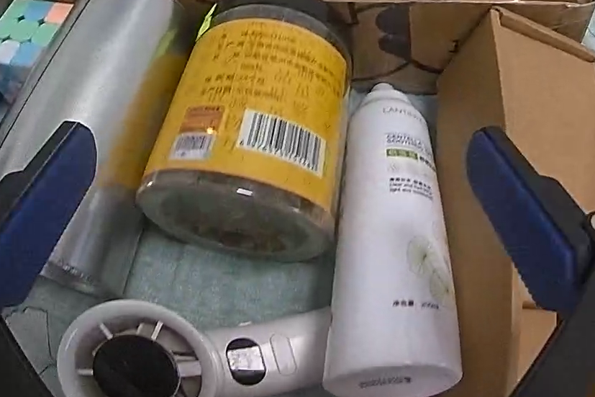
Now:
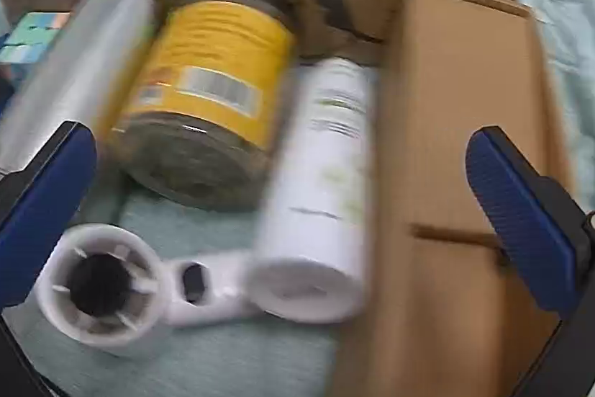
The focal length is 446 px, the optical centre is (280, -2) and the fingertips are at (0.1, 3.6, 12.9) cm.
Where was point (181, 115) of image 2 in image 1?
[237, 177]
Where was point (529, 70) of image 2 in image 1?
out of view
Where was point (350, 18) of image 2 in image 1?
[410, 46]
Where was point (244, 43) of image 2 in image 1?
[303, 77]
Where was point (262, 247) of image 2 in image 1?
[341, 337]
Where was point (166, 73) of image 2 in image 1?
[212, 115]
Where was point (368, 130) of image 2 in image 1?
[436, 182]
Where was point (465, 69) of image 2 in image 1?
[546, 123]
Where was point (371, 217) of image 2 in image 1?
[457, 294]
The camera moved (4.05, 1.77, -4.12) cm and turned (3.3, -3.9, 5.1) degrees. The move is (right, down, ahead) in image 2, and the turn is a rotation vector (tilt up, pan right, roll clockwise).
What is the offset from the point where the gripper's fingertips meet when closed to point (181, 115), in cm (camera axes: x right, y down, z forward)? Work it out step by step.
Match in image 1: (237, 177)
Lens distortion: small
Without the rotation = (237, 177) rotated by (-3.3, 3.9, -5.1) degrees = (284, 209)
Parallax in x = 284 - 181 = 103 px
Pixels from centre = 284 - 280 = 4 px
Depth = (focal length * move right - pixels from centre * move ahead) / parallax = (446 * 4.05 - 4 * (-4.12)) / 103 = (1806.3 - (-16.48)) / 103 = 1822.78 / 103 = 17.7 cm
Right of the camera ≈ -4.1 cm
Down from the camera ≈ 4.8 cm
From the fingertips = (right, down, depth) - fingertips = (-4.1, 4.8, 17.7) - (0.1, 3.6, 12.9) = (-4.2, 1.2, 4.8) cm
If I closed now, would that point be between the fingertips? no
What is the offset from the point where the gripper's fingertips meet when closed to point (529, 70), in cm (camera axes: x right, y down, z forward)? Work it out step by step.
Match in image 1: out of view, so can't triangulate
Depth by eye ≈ 18.7 cm
Right of the camera ≈ 11.9 cm
Down from the camera ≈ 3.4 cm
From the fingertips = (right, down, depth) - fingertips = (11.9, 3.4, 18.7) - (0.1, 3.6, 12.9) = (11.8, -0.2, 5.8) cm
If I closed now, would that point be between the fingertips? no
